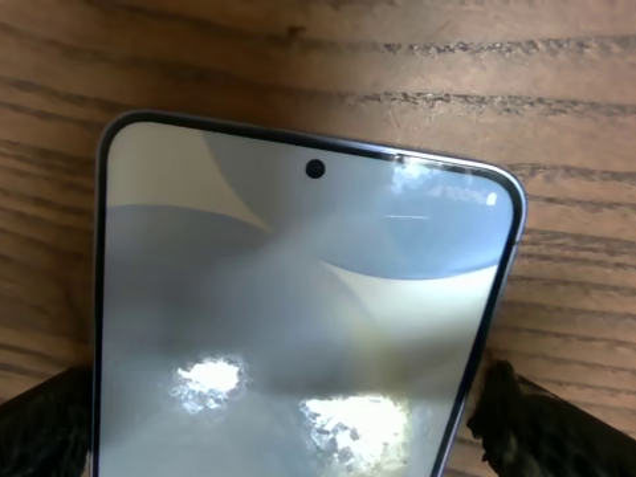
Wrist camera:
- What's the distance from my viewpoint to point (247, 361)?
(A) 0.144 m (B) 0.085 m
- (B) 0.085 m
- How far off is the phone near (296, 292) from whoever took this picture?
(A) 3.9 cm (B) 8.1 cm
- (B) 8.1 cm
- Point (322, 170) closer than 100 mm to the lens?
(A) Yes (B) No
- (A) Yes
